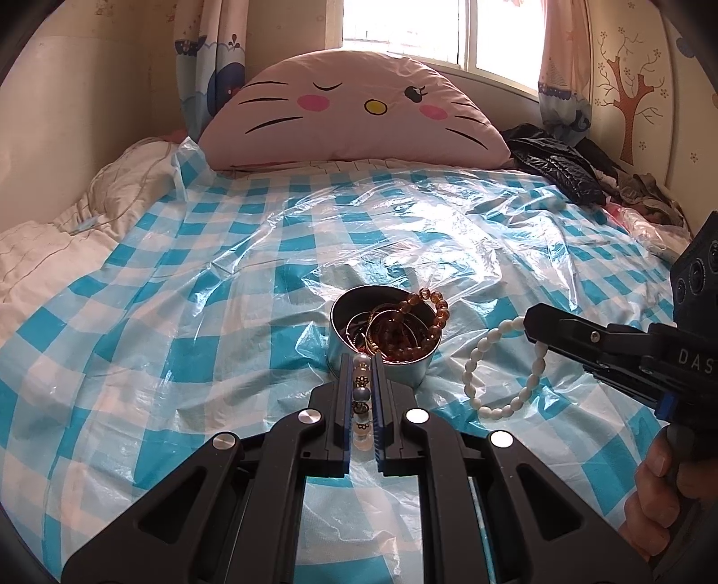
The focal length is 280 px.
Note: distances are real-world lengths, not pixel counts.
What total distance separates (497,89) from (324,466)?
1.455 m

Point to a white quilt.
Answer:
(67, 234)

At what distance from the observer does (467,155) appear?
797 millimetres

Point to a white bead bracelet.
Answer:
(503, 373)

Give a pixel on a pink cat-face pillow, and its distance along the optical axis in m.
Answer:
(355, 112), 0.724 m

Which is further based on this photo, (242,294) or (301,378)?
(242,294)

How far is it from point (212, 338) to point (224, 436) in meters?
0.211

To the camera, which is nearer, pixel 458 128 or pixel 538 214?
pixel 538 214

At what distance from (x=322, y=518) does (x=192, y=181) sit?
73.4 centimetres

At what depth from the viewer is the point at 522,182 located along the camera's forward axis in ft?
2.363

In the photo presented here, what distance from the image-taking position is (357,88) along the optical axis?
70.1 centimetres

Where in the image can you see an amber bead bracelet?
(433, 306)

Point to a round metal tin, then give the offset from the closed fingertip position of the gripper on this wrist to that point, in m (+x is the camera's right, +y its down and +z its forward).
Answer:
(418,369), offset (0.048, 0.026, 0.077)

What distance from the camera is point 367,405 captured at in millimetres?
110

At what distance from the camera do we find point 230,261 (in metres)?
0.362

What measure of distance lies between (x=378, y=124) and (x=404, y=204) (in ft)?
1.246

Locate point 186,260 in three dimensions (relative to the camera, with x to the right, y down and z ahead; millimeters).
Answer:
(-263, -50, 368)

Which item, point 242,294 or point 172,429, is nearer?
point 172,429

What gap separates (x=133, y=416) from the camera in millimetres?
152

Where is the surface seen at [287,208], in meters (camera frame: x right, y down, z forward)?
(-0.148, -0.179, 0.559)

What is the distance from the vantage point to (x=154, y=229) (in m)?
0.395

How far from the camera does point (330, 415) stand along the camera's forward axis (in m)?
0.081
